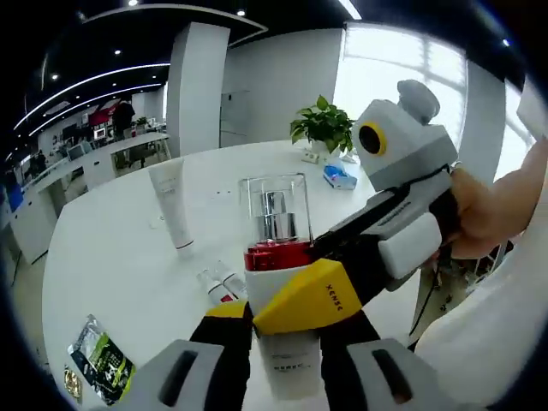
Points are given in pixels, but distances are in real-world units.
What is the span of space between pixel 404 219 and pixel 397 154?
5.6 cm

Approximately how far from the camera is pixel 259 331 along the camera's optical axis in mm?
71

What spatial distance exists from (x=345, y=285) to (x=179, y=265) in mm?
325

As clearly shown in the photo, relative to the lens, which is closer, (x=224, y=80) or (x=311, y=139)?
(x=311, y=139)

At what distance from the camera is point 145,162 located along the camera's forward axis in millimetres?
2365

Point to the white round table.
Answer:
(111, 248)

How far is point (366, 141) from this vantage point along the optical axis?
4.57 inches

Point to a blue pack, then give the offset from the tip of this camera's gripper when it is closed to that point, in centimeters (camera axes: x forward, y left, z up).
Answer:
(341, 177), offset (53.3, -22.9, 20.3)

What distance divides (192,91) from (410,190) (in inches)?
109.59

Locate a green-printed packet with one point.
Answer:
(101, 366)

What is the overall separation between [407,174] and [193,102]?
276.3 centimetres

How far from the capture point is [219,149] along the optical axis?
3.428 ft

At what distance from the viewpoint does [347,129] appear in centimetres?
83.7

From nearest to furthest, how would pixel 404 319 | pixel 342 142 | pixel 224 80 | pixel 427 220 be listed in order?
pixel 427 220, pixel 404 319, pixel 342 142, pixel 224 80

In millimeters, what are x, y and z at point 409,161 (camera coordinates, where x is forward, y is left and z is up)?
(93, -83, 37)

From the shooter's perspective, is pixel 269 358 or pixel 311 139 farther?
pixel 311 139

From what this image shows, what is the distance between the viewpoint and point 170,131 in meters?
2.144

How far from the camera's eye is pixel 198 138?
230.5 centimetres

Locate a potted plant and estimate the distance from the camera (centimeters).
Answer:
(324, 124), 80.9 centimeters

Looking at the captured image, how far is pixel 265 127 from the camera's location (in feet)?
8.962

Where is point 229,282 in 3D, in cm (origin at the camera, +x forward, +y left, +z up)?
(25.5, 8.0, -10.0)
